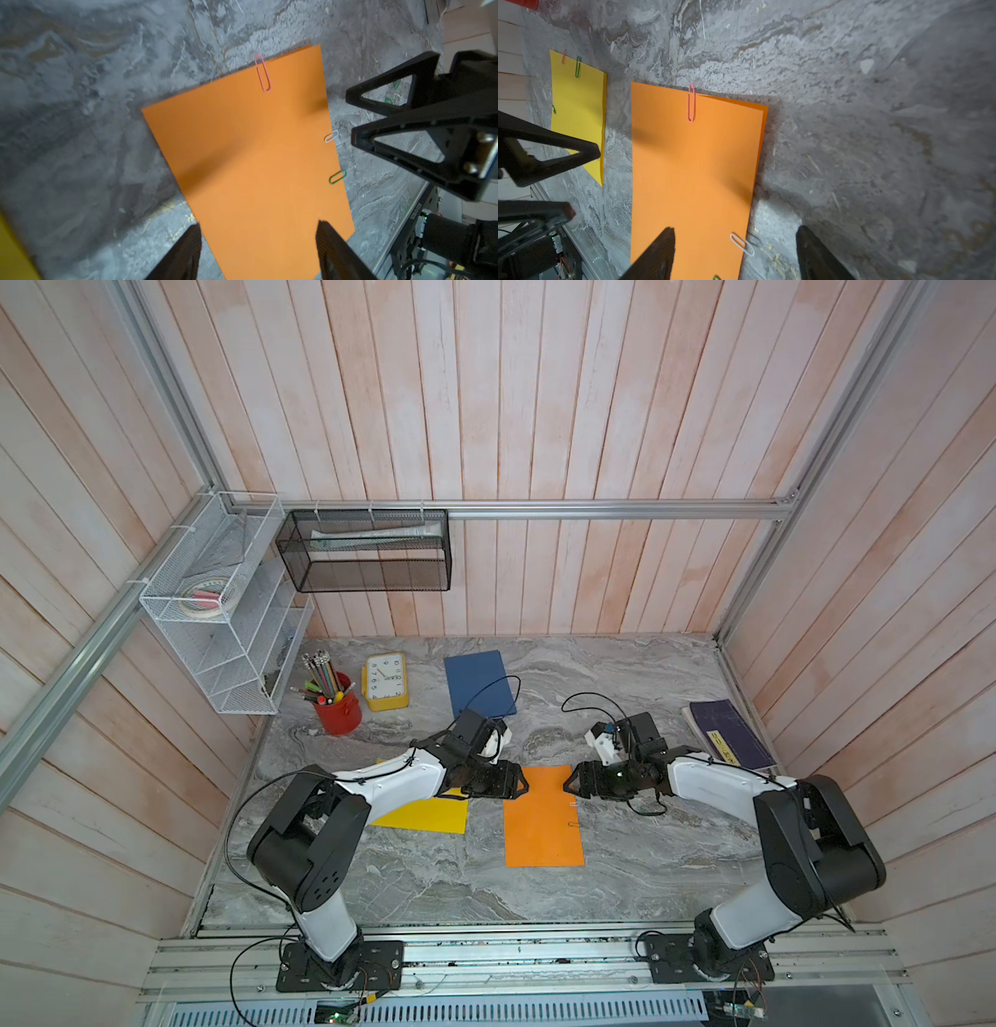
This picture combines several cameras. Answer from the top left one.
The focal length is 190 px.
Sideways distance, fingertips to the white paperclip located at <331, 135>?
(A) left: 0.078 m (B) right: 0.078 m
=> (B) right: 0.078 m
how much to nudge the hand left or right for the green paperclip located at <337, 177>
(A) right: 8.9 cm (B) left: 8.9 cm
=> (A) right: 8.9 cm
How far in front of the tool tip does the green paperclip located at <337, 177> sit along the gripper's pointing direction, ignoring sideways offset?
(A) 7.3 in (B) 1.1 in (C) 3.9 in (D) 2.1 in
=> (C) 3.9 in
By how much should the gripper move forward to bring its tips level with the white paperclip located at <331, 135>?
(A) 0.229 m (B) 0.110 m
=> (B) 0.110 m
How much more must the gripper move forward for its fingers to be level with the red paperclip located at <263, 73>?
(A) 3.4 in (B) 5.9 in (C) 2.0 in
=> (A) 3.4 in
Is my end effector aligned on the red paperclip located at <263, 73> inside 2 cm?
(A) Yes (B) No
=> (B) No
